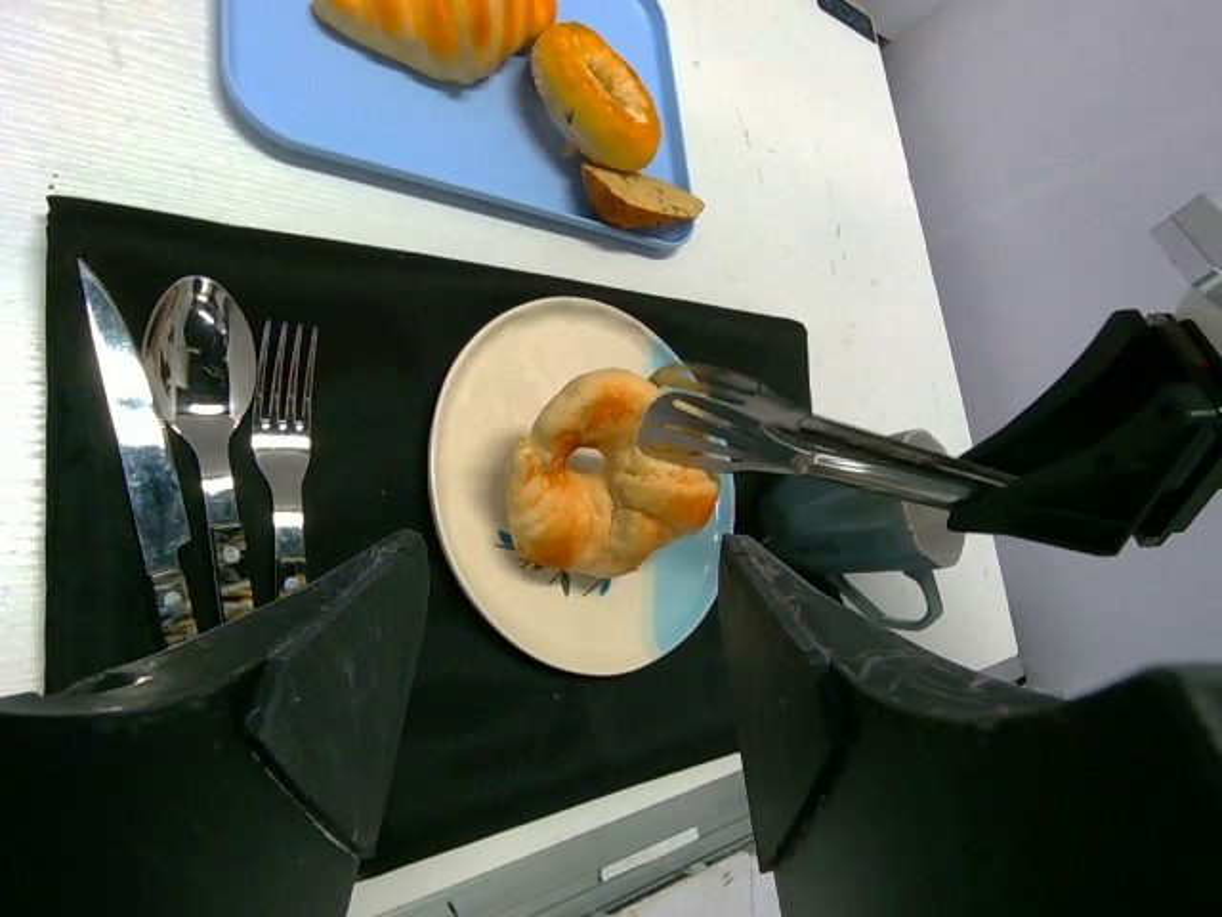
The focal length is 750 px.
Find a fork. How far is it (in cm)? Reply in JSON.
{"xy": [281, 425], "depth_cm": 32.0}
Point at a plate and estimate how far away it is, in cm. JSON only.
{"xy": [583, 625], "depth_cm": 39.7}
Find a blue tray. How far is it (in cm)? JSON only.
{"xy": [329, 100], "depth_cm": 37.9}
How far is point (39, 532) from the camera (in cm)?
26.8
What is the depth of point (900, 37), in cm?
86.0
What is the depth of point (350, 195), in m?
0.378
